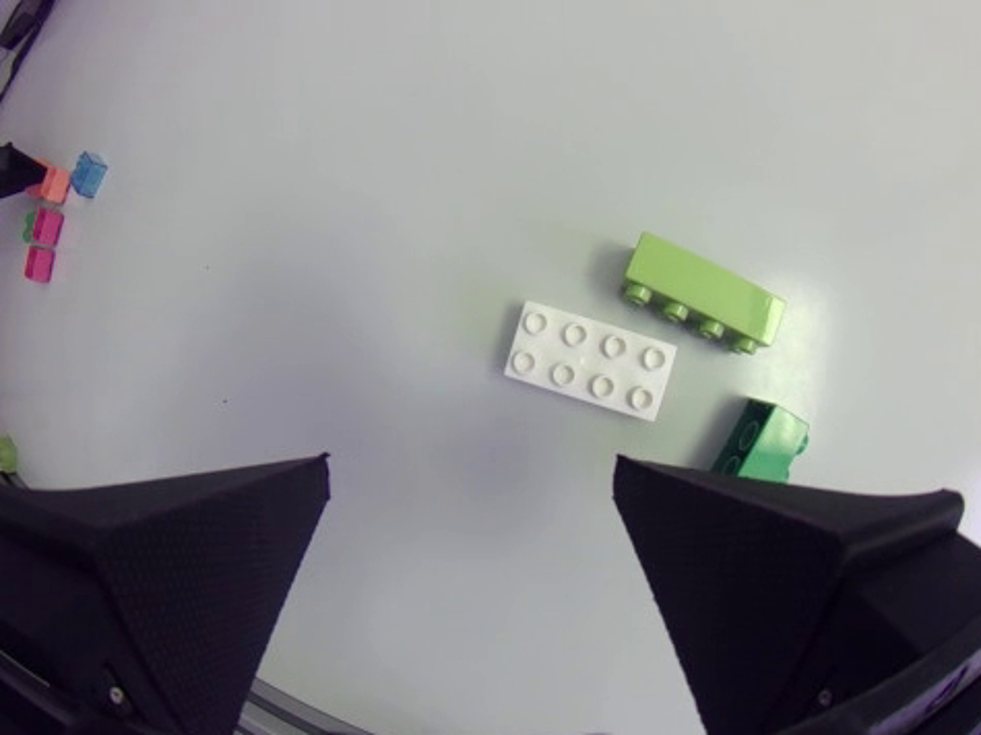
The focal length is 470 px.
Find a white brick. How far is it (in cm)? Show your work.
Position in the image: (589, 362)
Endpoints: (513, 337), (666, 385)
Span in pixels = √((666 − 513)² + (385 − 337)²) = 160 px
True span ≈ 6.3 cm
Distance = focal length × true span ÷ span in pixels = 470 × 6.3 ÷ 160 = 18.5 cm
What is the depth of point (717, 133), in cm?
18.3
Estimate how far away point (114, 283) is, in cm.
27.4
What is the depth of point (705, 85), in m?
0.183
